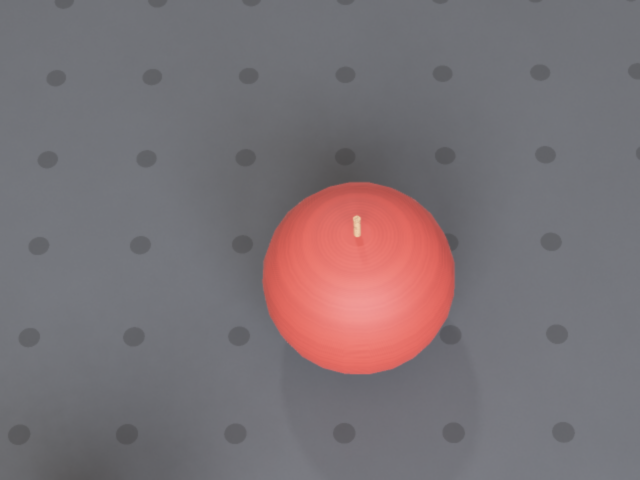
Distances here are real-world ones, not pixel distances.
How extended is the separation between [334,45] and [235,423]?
0.172m

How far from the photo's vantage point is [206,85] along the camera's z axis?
0.702 metres

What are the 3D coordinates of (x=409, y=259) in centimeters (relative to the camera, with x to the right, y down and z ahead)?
(3.1, 0.7, 59.2)

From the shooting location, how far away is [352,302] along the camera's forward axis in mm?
587

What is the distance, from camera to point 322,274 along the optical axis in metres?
0.589

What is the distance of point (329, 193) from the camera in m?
0.608

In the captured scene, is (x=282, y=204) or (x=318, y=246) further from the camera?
(x=282, y=204)

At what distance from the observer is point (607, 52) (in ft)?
2.308

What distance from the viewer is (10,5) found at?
2.382 feet

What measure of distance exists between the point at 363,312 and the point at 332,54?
157mm

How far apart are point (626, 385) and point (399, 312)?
9.8 cm

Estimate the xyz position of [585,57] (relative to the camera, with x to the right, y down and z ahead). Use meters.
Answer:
(0.108, -0.074, 0.703)

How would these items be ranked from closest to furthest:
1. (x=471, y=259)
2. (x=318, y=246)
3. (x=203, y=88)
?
(x=318, y=246) < (x=471, y=259) < (x=203, y=88)

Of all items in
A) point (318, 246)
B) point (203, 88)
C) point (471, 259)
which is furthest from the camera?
point (203, 88)

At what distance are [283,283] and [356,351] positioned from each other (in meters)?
0.034

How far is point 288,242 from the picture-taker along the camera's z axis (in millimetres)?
601

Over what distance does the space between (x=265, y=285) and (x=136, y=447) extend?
0.250ft

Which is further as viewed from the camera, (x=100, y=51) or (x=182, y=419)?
(x=100, y=51)

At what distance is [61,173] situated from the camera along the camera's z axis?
2.243ft

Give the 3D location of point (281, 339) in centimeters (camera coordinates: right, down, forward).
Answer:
(-1.4, 3.7, 64.4)

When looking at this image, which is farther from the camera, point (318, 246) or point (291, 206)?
point (291, 206)

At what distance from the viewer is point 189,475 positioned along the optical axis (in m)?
0.619

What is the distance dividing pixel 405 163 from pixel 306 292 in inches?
4.25
